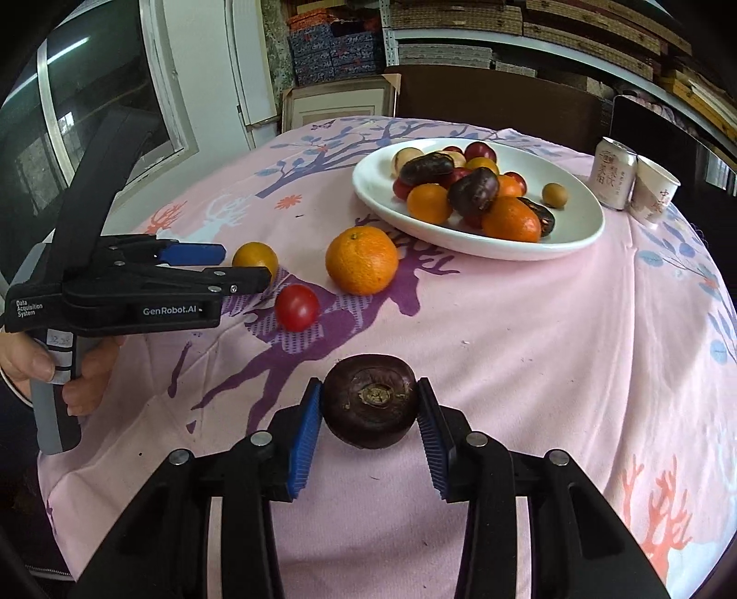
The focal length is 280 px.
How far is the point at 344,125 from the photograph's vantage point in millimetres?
523

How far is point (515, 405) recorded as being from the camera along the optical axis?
0.132 m

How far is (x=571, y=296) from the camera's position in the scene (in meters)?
0.173

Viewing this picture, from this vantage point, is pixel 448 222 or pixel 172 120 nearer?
pixel 448 222

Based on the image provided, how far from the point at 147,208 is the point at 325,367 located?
128.8 centimetres

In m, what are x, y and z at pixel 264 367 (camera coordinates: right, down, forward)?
(-0.066, 0.033, 0.164)

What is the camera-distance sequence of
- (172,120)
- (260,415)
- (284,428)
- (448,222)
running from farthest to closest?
(172,120), (448,222), (260,415), (284,428)

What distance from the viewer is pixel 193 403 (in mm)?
150

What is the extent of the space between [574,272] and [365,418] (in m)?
0.202

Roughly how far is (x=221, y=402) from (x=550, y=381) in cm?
19.5

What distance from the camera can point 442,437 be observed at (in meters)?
0.079

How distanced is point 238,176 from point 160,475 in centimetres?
46.2

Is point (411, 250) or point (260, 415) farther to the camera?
point (411, 250)

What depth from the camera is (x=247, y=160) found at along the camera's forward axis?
0.439m

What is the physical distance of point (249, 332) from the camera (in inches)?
7.26

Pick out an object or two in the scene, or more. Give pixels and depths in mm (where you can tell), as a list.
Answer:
- white oval plate [580,216]: 215 mm
- drink can [612,173]
- red round fruit [297,307]: 167 mm
- small yellow-orange fruit [254,260]: 192 mm
- dark purple round fruit [371,401]: 108 mm
- paper cup [653,194]

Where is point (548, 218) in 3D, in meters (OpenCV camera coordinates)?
(0.146, -0.078, 0.190)

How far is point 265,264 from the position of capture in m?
0.197
